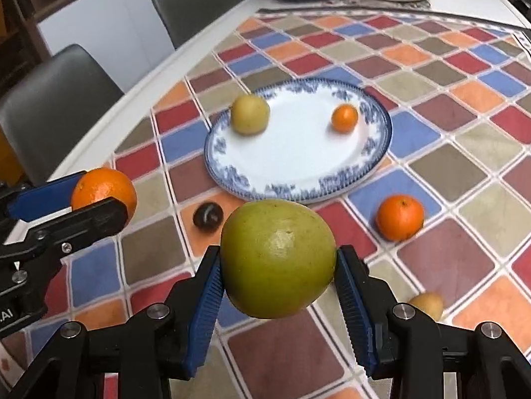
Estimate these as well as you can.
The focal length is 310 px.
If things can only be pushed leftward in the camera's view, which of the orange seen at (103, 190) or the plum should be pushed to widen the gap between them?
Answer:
the orange
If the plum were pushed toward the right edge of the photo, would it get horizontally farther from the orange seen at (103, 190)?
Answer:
yes
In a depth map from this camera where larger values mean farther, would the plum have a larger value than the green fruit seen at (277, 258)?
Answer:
yes
